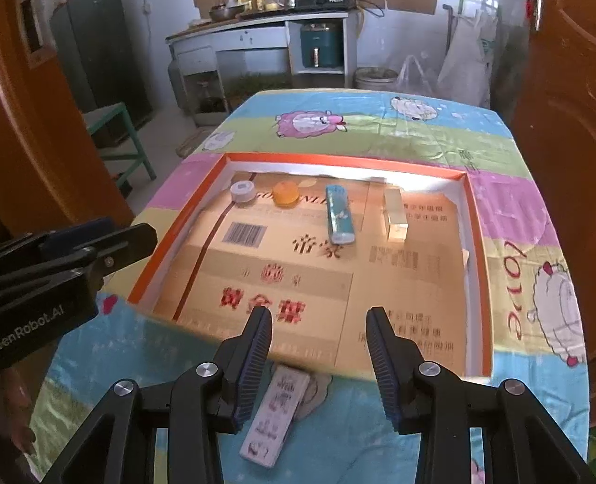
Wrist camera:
The white cap at (242,191) and the teal lighter at (339,215): distance in cm? -> 11.8
Any idea how far the orange cap at (285,194) is from the surface at (395,33) in cm? -> 183.9
So is the green bench at (129,127) further from the camera than 80 cm, would you say? (Y/N) -> Y
depth of the teal lighter at (339,215)
(Unit: cm) -> 27.7
